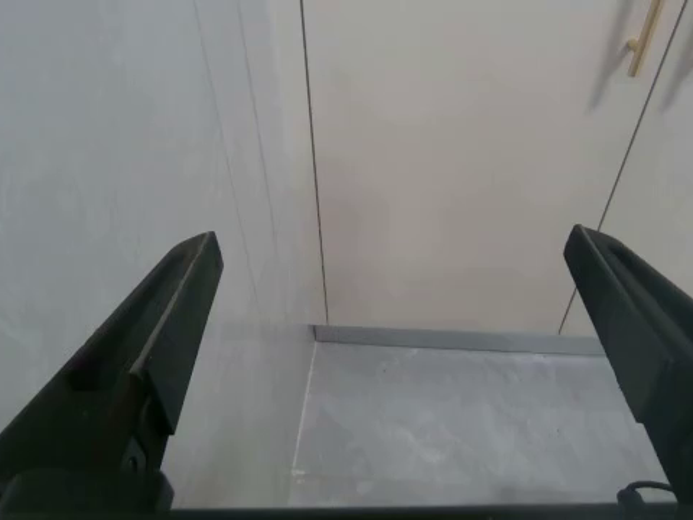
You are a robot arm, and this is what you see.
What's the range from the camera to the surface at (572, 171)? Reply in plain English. 60 centimeters.
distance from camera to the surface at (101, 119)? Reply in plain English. Somewhere near 21 centimeters.
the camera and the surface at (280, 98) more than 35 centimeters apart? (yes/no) yes
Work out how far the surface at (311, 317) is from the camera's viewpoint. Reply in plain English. The surface at (311, 317) sits about 81 centimeters away.
